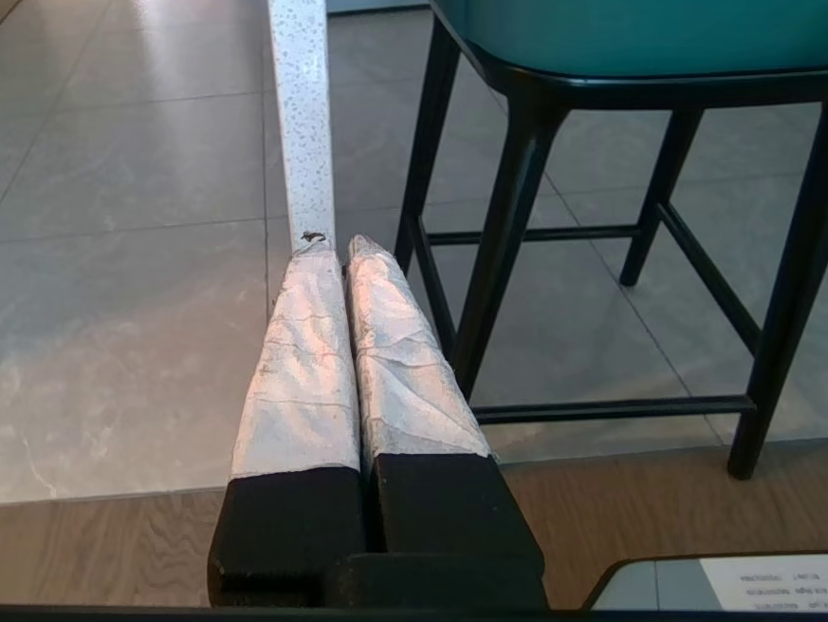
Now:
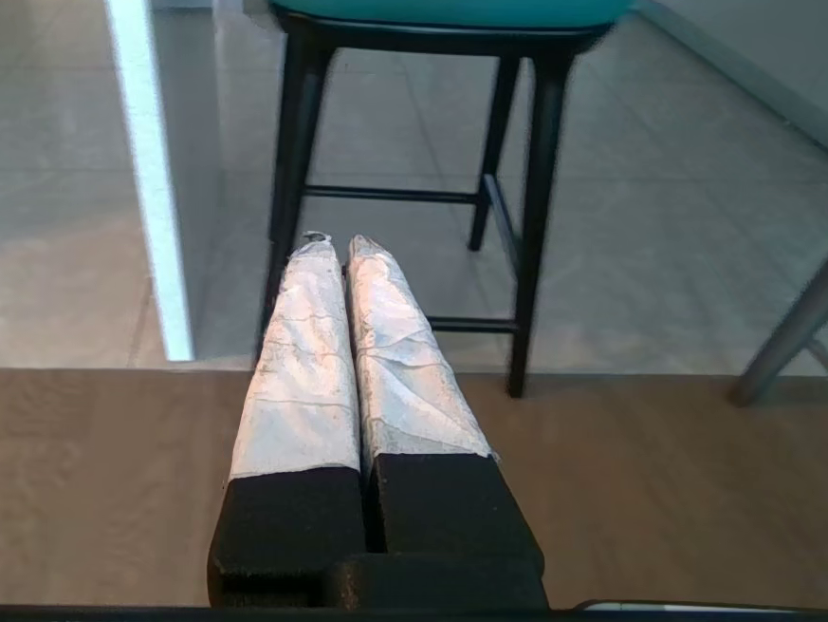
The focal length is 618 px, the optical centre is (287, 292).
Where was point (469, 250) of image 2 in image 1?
[621, 286]
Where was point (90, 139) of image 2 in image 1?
[155, 188]
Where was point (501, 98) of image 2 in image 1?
[685, 117]
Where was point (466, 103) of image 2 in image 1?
hidden
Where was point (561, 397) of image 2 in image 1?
[797, 472]
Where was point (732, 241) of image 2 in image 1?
out of view
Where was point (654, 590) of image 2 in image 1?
out of view
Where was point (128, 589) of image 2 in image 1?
out of view
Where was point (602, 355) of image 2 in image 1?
[826, 410]
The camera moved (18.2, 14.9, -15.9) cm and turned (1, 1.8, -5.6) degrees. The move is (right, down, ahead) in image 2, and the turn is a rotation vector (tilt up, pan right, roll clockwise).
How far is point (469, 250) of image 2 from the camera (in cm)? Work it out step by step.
In image 1: (621, 286)
Lens distortion: small
Corrected for the turn = (621, 286) rotated by (-1, -1.8, 5.6) degrees = (595, 328)
Shift in x = 595 - 469 = 126 px
Pixels from centre = 595 - 287 = 308 px
Depth = (focal length * move right - pixels from centre * move ahead) / shift = (618 * 18.2 - 308 * (-15.9)) / 126 = (11247.6 - (-4897.2)) / 126 = 16144.8 / 126 = 128.1 cm
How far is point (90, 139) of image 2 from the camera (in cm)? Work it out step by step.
In image 1: (155, 188)
Lens distortion: small
Corrected for the turn = (155, 188) rotated by (-1, -1.8, 5.6) degrees = (145, 185)
Shift in x = 145 - 90 = 55 px
Pixels from centre = 145 - 287 = -142 px
Depth = (focal length * move right - pixels from centre * move ahead) / shift = (618 * 18.2 - (-142) * (-15.9)) / 55 = (11247.6 - 2257.8) / 55 = 8989.8 / 55 = 163.5 cm
